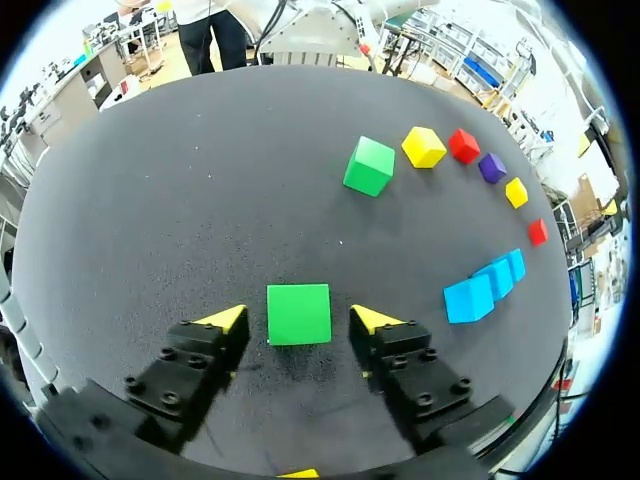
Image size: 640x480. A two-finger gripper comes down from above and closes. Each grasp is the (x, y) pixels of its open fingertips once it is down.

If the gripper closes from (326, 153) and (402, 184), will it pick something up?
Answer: Yes

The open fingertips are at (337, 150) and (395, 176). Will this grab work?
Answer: Yes

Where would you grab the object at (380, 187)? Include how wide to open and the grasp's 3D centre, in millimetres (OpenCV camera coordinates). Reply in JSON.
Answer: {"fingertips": [[335, 160], [393, 185]], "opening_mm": 52, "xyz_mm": [48, -48, 160]}

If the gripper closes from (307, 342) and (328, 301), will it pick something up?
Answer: No

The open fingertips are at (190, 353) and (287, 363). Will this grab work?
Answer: No

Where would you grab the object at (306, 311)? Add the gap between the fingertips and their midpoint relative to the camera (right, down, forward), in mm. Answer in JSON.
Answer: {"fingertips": [[249, 313], [338, 313]], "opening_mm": 52, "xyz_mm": [-6, 47, 115]}

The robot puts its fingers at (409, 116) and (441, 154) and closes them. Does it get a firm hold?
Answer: No

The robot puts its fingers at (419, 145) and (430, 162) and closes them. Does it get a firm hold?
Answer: No

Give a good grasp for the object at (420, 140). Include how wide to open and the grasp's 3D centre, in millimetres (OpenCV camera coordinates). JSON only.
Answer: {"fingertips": [[399, 158], [444, 162]], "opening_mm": 68, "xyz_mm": [120, -73, 181]}

